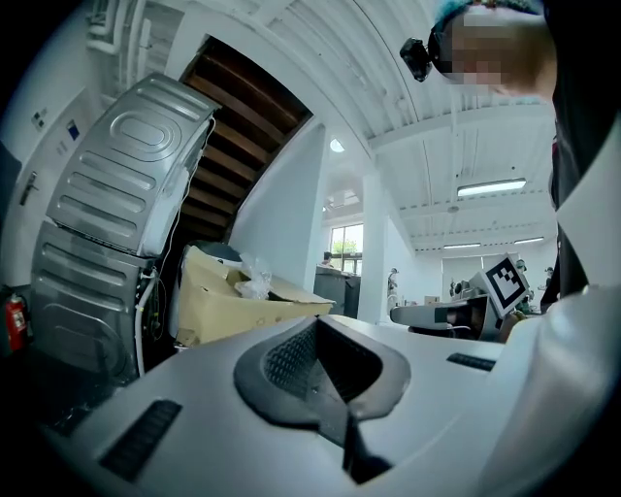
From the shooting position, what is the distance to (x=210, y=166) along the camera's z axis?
52.56 inches

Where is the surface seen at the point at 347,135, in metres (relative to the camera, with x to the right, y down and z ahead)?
(0.376, -1.161, 1.306)

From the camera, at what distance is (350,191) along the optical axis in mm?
2786

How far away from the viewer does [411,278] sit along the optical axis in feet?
16.949

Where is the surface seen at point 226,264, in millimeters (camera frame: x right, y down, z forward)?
(-716, 158, 1124)

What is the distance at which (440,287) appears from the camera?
448.8cm

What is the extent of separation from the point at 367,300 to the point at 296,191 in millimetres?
1279

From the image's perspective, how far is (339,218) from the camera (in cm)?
350.6

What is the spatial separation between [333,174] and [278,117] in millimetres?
1398

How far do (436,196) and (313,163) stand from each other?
8.746 ft

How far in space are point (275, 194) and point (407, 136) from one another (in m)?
1.608

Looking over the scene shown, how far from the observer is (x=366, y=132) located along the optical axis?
1.502m

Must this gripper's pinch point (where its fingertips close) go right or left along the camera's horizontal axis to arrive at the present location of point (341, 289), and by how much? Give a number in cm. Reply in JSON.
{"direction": "right", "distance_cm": 27.6}

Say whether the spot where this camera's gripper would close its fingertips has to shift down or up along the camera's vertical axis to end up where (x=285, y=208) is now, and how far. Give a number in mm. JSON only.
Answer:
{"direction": "up", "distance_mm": 386}

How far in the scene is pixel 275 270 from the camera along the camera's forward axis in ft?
3.584

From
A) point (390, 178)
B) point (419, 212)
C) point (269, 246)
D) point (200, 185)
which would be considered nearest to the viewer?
point (269, 246)

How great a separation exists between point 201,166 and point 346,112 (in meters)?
1.671

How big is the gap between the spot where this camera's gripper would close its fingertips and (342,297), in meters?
1.394

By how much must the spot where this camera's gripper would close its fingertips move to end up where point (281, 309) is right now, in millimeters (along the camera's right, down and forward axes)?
(-107, 156, 346)

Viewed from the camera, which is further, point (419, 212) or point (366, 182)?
point (419, 212)

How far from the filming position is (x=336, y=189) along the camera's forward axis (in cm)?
283.1

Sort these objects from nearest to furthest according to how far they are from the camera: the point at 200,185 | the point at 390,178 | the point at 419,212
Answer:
the point at 200,185, the point at 390,178, the point at 419,212

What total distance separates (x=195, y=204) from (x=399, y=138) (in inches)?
102.41

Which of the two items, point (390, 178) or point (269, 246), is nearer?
point (269, 246)

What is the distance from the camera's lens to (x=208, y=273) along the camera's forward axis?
0.620 metres

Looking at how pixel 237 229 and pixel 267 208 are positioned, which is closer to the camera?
pixel 267 208

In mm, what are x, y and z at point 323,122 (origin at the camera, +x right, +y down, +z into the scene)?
(115, -1225, 1206)
